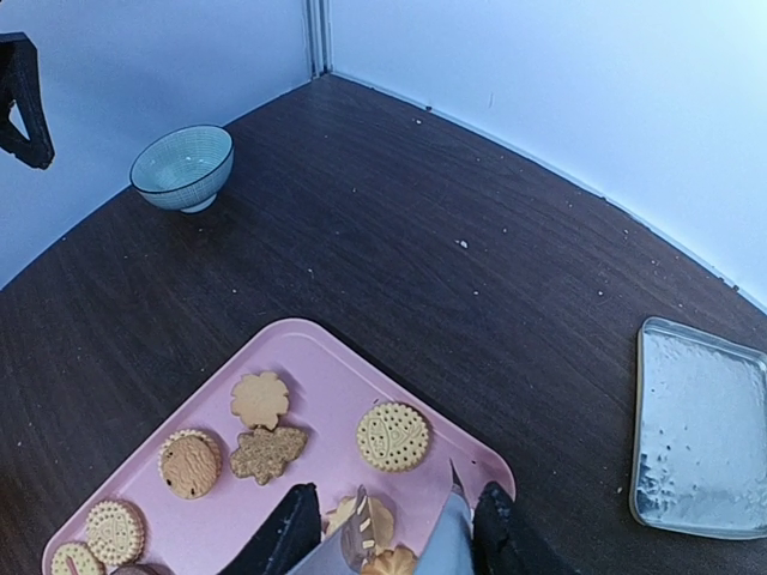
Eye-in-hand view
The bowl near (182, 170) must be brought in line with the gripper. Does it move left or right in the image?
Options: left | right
right
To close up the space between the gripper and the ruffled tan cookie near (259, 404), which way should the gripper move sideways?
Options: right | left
left
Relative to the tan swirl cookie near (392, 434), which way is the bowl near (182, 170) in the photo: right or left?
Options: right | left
left
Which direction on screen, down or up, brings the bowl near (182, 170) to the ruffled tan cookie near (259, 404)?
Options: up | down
down
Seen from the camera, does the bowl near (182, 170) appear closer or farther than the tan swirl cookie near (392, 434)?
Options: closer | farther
farther
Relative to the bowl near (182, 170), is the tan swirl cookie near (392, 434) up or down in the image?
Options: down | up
down
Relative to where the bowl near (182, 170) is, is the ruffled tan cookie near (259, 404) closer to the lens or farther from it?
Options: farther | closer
closer
